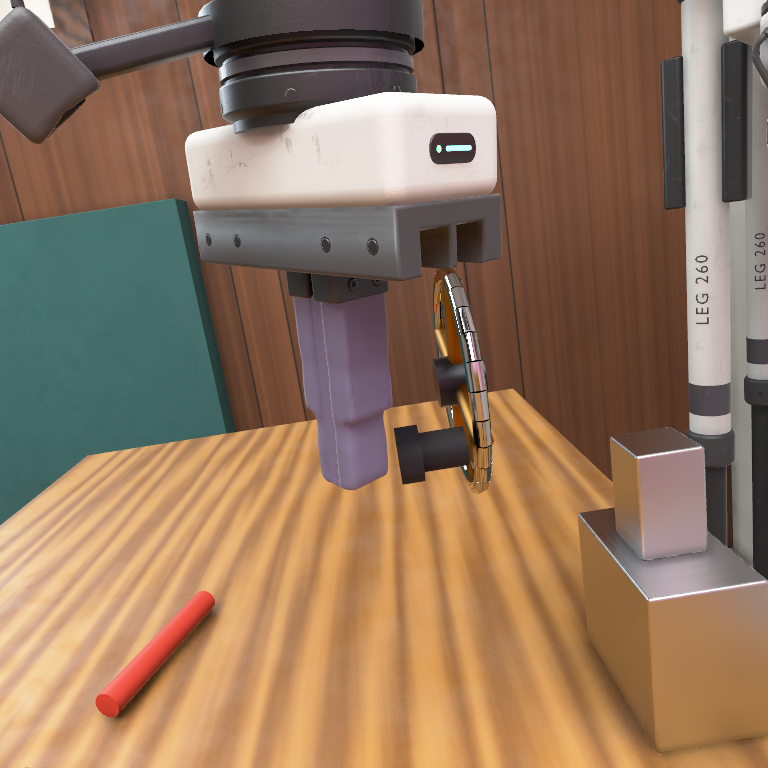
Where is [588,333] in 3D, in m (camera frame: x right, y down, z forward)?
(0.597, -0.148, 1.824)

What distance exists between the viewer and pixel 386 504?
67.0 cm

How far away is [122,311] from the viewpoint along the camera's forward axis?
1644mm

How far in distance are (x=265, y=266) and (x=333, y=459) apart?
0.251 ft

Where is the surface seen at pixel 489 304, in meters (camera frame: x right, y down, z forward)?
(0.303, -0.228, 1.792)

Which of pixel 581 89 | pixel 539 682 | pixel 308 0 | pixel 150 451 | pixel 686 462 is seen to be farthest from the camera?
pixel 581 89

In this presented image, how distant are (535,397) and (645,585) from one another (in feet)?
5.19

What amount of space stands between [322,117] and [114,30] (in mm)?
1778

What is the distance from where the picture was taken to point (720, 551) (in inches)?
13.01

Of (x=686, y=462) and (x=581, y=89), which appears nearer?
(x=686, y=462)

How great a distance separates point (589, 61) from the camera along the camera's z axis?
165.9 centimetres

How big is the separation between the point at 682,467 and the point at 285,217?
241 mm

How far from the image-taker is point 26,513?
811 millimetres

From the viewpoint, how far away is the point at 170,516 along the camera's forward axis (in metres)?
0.73

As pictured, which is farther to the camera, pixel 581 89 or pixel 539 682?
pixel 581 89

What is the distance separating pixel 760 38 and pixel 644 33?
4.371 feet

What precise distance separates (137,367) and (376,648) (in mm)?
1423

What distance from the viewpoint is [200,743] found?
37.6cm

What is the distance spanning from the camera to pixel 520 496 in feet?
2.10

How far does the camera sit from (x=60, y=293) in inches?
64.06

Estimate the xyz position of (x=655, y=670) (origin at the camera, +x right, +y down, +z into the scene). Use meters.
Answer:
(0.134, 0.142, 0.309)

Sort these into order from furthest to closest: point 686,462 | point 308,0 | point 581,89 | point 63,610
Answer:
point 581,89, point 63,610, point 686,462, point 308,0

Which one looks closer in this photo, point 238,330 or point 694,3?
point 694,3
